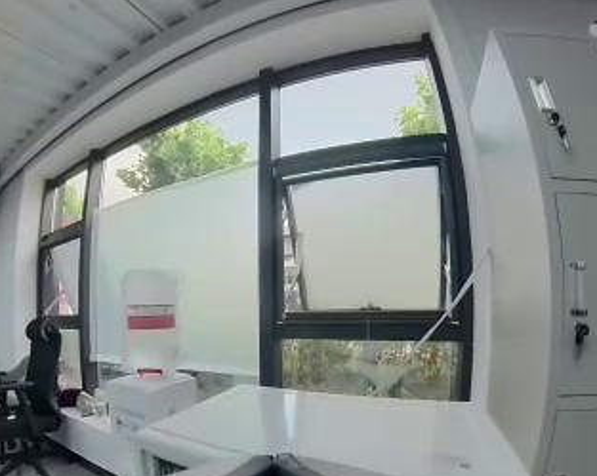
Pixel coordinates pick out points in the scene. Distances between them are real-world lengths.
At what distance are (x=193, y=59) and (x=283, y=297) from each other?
1.552 metres

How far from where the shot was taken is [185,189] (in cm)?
194.5

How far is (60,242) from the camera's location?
7.915ft

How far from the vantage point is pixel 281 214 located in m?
1.560

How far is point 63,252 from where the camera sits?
2.394 meters

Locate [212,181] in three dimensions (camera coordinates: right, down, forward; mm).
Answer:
(-547, -378, 1872)

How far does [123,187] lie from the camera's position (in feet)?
7.277

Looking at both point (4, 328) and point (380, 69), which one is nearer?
point (380, 69)

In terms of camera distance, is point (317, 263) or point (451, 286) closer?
point (451, 286)

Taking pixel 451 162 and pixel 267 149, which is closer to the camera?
pixel 451 162

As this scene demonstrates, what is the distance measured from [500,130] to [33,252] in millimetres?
3792

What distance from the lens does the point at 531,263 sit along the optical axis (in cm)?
58.9

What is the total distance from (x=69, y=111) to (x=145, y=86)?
34.03 inches

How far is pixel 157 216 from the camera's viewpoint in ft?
6.544

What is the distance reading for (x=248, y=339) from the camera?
154.6cm

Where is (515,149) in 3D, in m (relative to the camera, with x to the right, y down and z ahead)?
(0.536, -0.245, 0.656)

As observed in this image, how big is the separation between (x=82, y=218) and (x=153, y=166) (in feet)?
2.726

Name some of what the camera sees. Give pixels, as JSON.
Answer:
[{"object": "windows", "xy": [361, 242]}]
